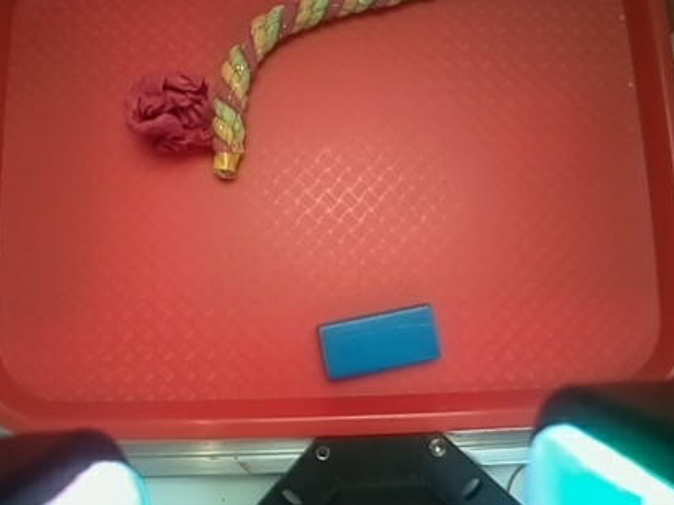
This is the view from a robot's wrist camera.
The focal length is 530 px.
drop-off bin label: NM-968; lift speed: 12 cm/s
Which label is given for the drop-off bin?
NM-968
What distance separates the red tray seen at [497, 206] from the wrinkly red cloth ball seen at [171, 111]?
187 millimetres.
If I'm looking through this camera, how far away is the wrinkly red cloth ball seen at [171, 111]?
288 millimetres.
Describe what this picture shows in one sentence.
A gripper's camera looks down at a red tray holding a crumpled red wad, a twisted multicolored rope and a blue rectangular block.
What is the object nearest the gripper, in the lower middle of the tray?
A blue rectangular block
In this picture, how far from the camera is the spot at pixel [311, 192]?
298 millimetres.
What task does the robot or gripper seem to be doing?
It seems to be getting ready to pick up or move objects on a tray.
